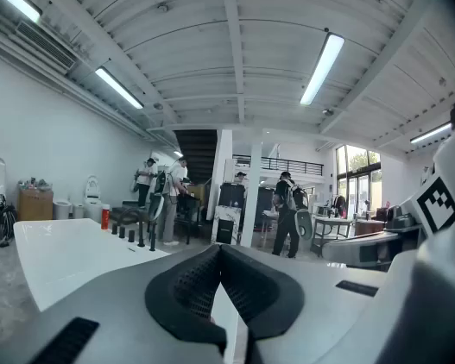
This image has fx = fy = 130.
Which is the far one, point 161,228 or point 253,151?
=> point 253,151
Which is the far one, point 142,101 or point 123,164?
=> point 123,164
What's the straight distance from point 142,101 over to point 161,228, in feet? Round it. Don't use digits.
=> eleven feet
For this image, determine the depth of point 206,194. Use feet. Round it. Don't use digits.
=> twelve feet
